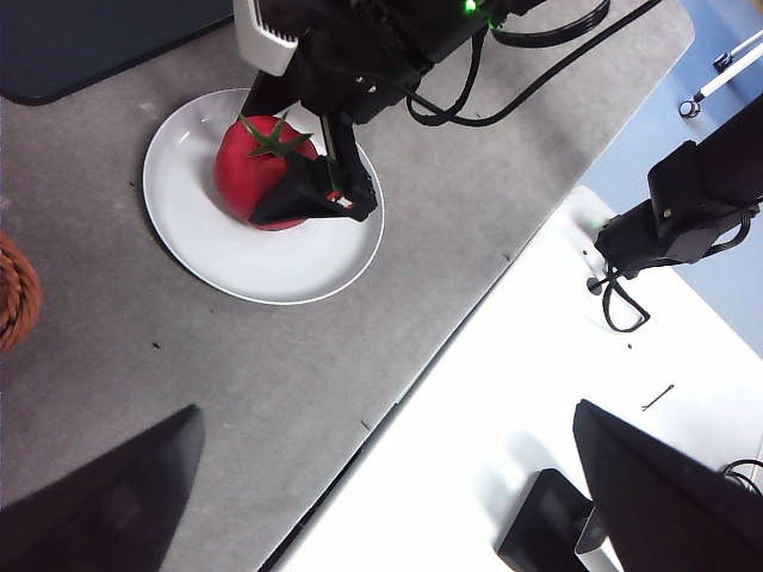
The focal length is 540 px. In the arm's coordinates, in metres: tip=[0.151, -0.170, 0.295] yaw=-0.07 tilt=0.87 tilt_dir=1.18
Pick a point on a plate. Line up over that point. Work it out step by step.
Plate: at (305, 262)
Going straight down, the gripper lands at: (243, 504)
Error right in the image: about 0.026 m
Error up in the image: about 0.177 m
Image right, in the arm's axes = (cos(yaw), sin(yaw)) = (cos(-0.07), sin(-0.07)) = (0.998, -0.070)
Image up, in the arm's axes = (-sin(yaw), cos(yaw)) = (0.070, 0.998)
Move = error right * image right + error up * image up = 0.026 * (0.998, -0.070) + 0.177 * (0.070, 0.998) = (0.038, 0.175) m
Target = tip + move = (0.151, -0.170) + (0.038, 0.175) = (0.189, 0.005) m
Distance to move = sqrt(0.038^2 + 0.175^2) = 0.179 m
Lined up before moving (within 0.02 m)? 0.179 >= 0.02, so no
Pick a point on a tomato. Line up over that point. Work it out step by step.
Tomato: at (250, 163)
Going straight down, the gripper lands at: (243, 504)
Error right in the image: about -0.029 m
Error up in the image: about 0.212 m
Image right, in the arm's axes = (cos(yaw), sin(yaw)) = (cos(-0.07), sin(-0.07)) = (0.998, -0.070)
Image up, in the arm's axes = (-sin(yaw), cos(yaw)) = (0.070, 0.998)
Move = error right * image right + error up * image up = -0.029 * (0.998, -0.070) + 0.212 * (0.070, 0.998) = (-0.014, 0.214) m
Target = tip + move = (0.151, -0.170) + (-0.014, 0.214) = (0.137, 0.044) m
Distance to move = sqrt((-0.014)^2 + 0.214^2) = 0.214 m
Lined up before moving (within 0.02 m)? 0.214 >= 0.02, so no
